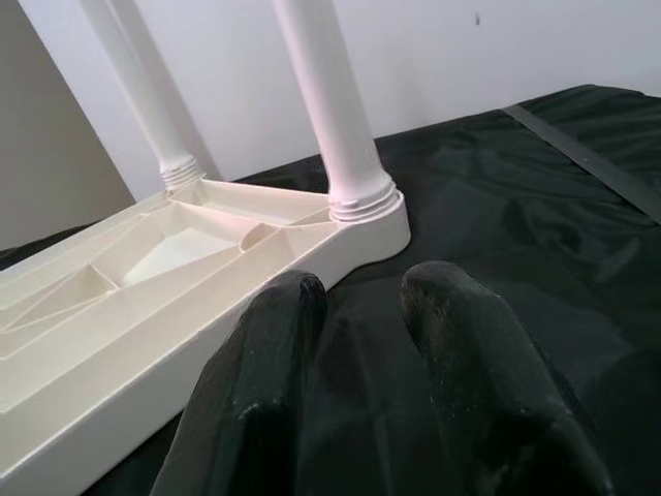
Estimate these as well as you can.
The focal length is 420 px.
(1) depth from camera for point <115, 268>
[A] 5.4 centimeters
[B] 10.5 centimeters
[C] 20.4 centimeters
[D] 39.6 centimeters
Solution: [D] 39.6 centimeters
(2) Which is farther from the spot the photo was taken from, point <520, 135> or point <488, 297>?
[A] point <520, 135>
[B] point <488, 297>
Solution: [A] point <520, 135>
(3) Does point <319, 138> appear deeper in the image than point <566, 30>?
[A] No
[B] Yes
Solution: [A] No
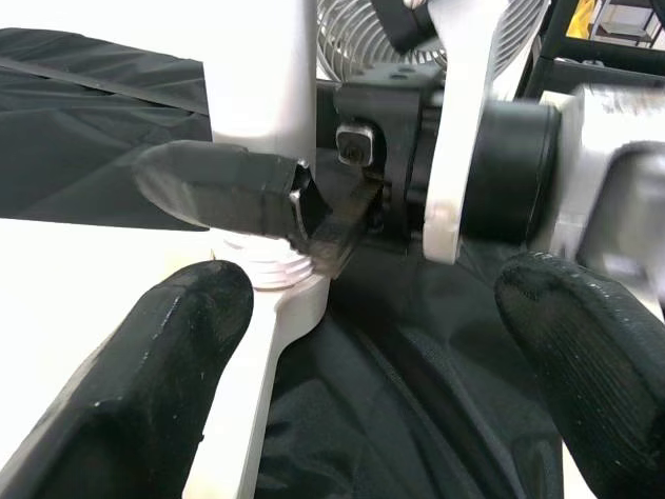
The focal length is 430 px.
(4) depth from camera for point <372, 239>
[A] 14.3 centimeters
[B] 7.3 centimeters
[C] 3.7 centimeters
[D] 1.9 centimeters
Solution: [A] 14.3 centimeters
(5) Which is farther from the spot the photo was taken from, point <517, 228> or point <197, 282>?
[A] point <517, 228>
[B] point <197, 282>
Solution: [A] point <517, 228>
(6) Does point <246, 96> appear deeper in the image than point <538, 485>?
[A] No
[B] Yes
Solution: [A] No
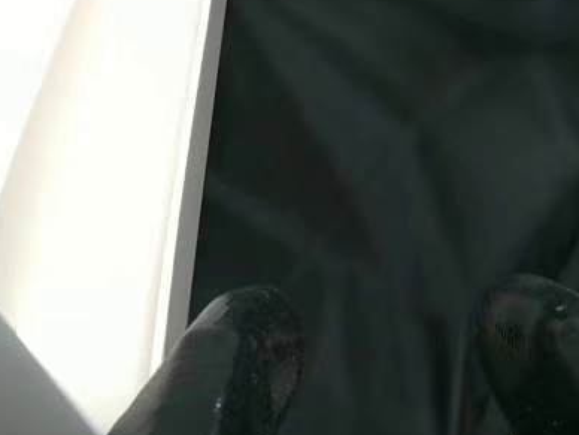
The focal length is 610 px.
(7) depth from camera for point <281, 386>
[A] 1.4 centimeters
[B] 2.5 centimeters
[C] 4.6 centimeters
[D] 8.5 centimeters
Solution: [D] 8.5 centimeters
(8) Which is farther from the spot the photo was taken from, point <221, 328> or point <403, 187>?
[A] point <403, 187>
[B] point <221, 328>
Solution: [A] point <403, 187>
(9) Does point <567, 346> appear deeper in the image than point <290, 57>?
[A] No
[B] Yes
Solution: [A] No
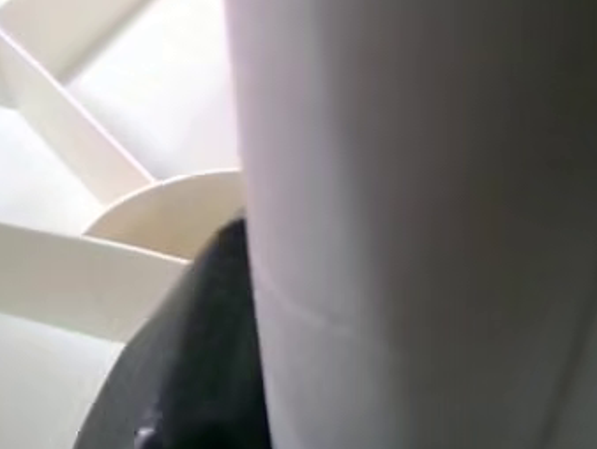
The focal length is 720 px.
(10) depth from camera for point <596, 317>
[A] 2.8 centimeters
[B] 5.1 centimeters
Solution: [B] 5.1 centimeters
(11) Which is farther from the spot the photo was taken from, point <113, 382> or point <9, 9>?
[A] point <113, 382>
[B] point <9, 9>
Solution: [B] point <9, 9>
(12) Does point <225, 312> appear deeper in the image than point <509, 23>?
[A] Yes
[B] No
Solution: [A] Yes
